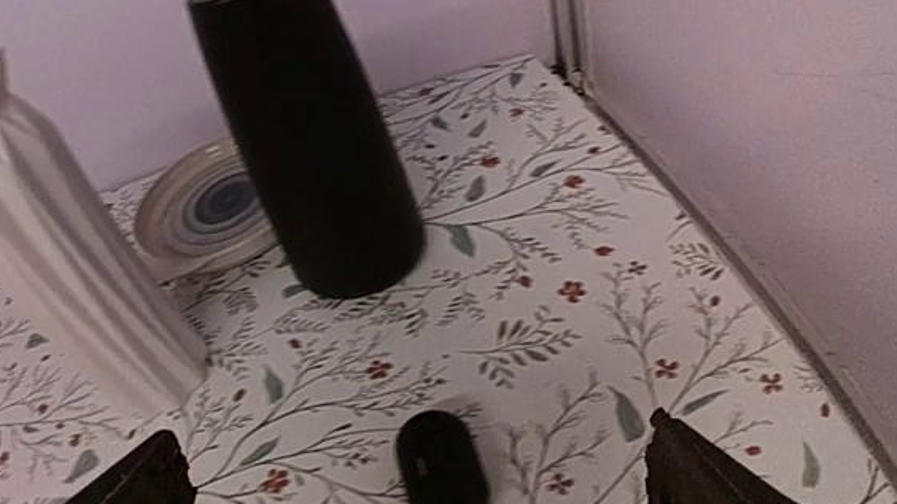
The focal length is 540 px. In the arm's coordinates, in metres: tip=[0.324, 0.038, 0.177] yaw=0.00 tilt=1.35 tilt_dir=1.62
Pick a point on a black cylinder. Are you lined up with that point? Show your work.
Black cylinder: at (298, 100)
Going straight down, the gripper lands: below the image
Error right in the image ≈ -0.063 m
Error up in the image ≈ 0.200 m
Image right, in the arm's axes = (cos(yaw), sin(yaw)) = (cos(0.00), sin(0.00)) = (1.000, 0.000)
Image up, in the arm's axes = (-sin(yaw), cos(yaw)) = (0.000, 1.000)
Move = error right × image right + error up × image up = -0.063 × (1.000, 0.000) + 0.200 × (0.000, 1.000) = (-0.063, 0.200) m
New position = tip + move = (0.324, 0.038) + (-0.063, 0.200) = (0.261, 0.238) m
Distance to move = √((-0.063)² + 0.200²) = 0.210 m
Lined up (within 0.02 m)? 0.210 ≥ 0.02, so no
